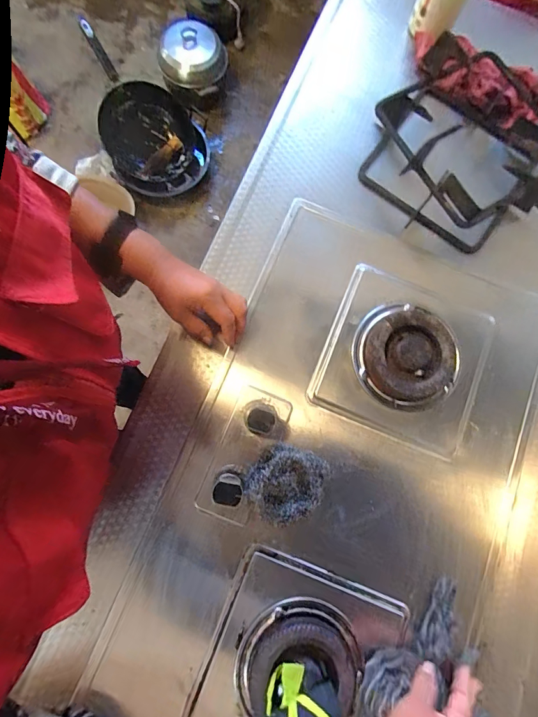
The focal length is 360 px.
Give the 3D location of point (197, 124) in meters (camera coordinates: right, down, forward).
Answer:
(-0.278, -0.902, 1.406)

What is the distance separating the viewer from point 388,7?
2.128ft

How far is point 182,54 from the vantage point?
4.520 ft

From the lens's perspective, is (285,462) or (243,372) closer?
(285,462)

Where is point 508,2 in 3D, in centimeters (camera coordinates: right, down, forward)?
(40.5, -60.1, 61.4)

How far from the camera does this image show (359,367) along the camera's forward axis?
0.482 m

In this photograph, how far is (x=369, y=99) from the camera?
1.887 feet

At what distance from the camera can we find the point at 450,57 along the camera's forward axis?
50.8cm

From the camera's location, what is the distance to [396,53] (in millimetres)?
599

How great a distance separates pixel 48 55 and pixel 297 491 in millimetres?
2116

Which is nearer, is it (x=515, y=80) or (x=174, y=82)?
(x=515, y=80)

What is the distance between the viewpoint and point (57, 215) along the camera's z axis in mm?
293

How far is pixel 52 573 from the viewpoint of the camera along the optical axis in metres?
0.226

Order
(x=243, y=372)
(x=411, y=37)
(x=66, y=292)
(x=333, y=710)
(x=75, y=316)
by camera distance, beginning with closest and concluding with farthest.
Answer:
(x=66, y=292)
(x=75, y=316)
(x=333, y=710)
(x=243, y=372)
(x=411, y=37)

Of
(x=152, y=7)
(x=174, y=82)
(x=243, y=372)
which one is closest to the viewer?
(x=243, y=372)

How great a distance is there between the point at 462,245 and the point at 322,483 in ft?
1.292

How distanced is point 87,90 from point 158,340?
1188mm

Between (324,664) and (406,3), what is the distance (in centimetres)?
98.0

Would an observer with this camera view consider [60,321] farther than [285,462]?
No

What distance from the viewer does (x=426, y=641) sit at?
16.58 inches

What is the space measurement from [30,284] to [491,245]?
1.897 ft

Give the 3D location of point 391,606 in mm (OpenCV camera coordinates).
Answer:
(147, 297, 436)

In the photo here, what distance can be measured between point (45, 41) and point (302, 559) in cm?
222.6
